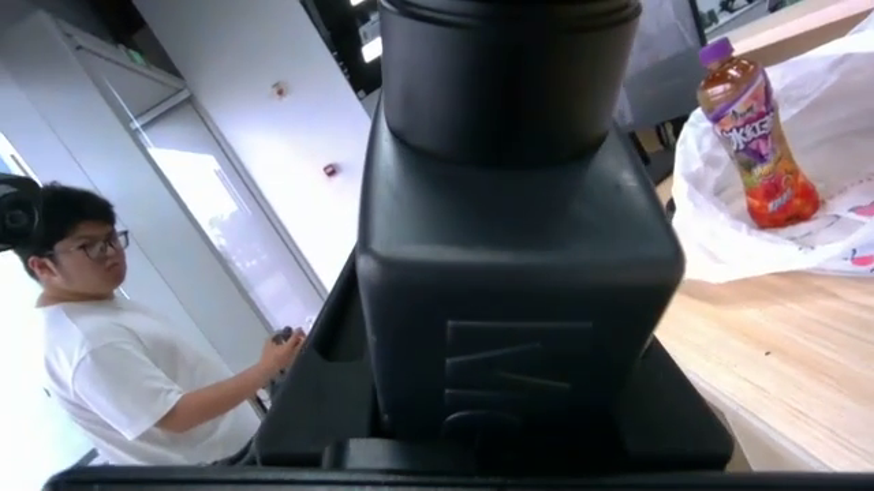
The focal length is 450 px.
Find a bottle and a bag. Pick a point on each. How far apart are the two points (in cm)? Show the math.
Bottle: pixel (735, 94), depth: about 45.2 cm
Bag: pixel (824, 81), depth: about 47.7 cm
Offset across the image: about 11.7 cm
Depth offset = 47.7 - 45.2 = 2.5 cm
Distance = sqrt(offset across the image^2 + depth offset^2) = sqrt(11.7^2 + 2.5^2) = 12.0 cm
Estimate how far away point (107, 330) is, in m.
0.927
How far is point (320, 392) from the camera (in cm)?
7.3
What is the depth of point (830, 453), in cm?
26.4
